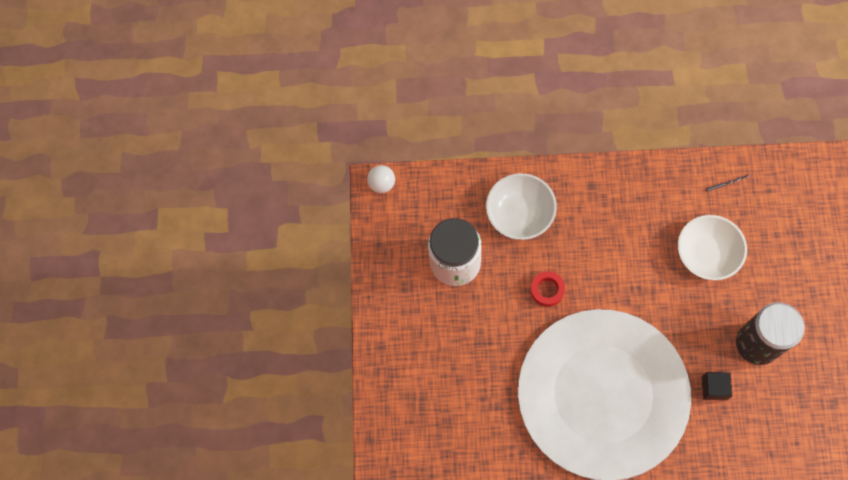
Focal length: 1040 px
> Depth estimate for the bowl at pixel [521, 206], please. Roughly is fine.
1.6 metres
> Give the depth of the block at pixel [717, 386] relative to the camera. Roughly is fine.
1.5 metres
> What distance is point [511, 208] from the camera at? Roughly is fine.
1.6 metres
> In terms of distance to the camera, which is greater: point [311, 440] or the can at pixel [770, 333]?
point [311, 440]
